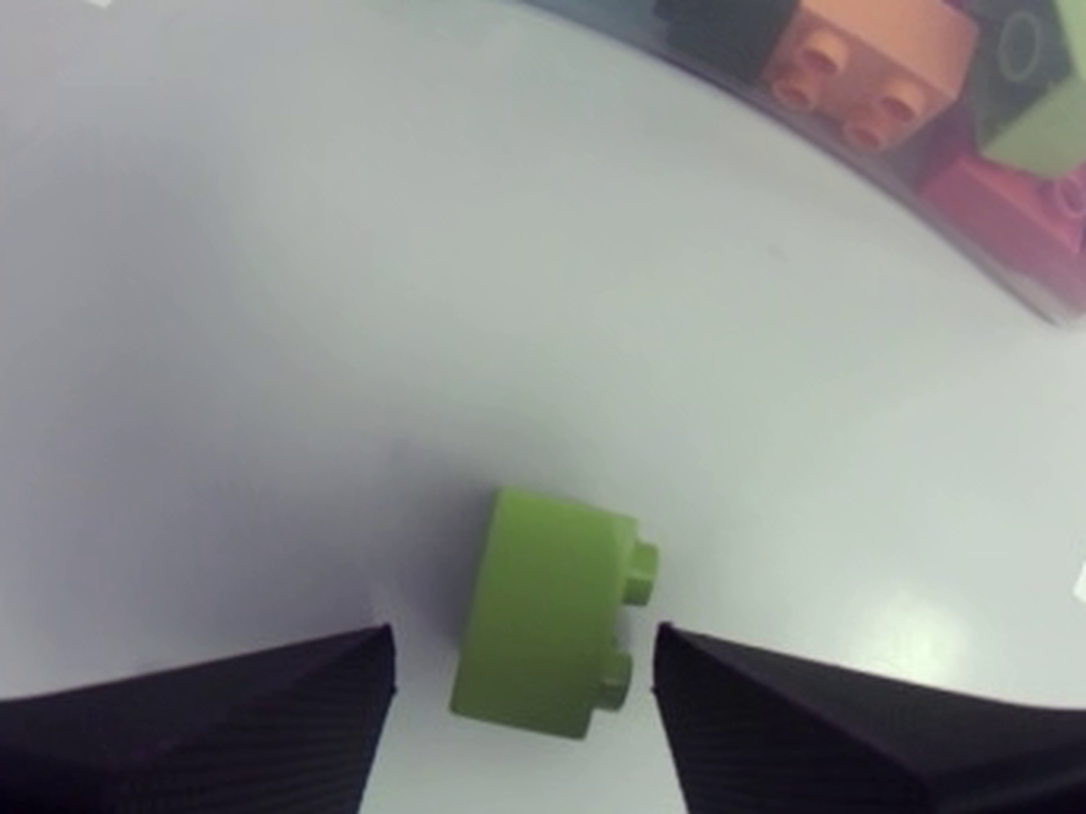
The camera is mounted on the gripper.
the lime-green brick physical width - 21 mm.
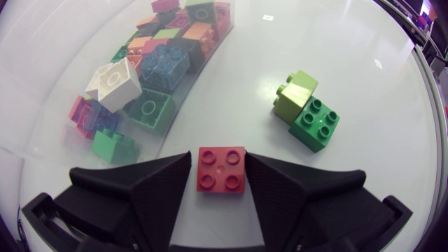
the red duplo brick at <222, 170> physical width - 31 mm.
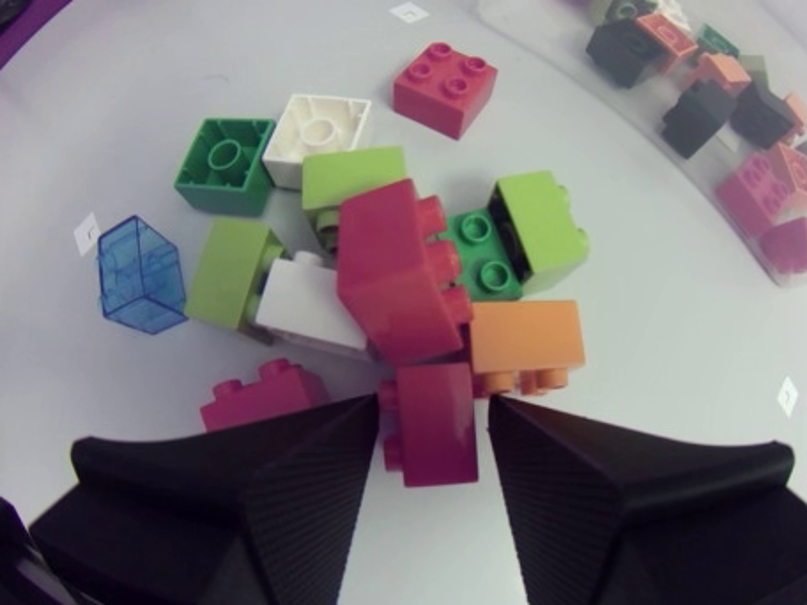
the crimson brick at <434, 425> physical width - 18 mm.
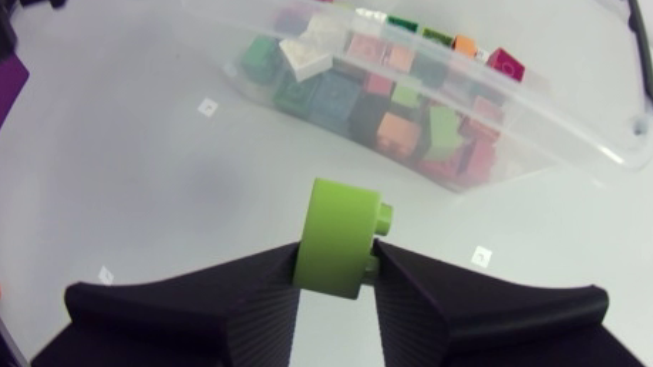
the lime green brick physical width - 18 mm.
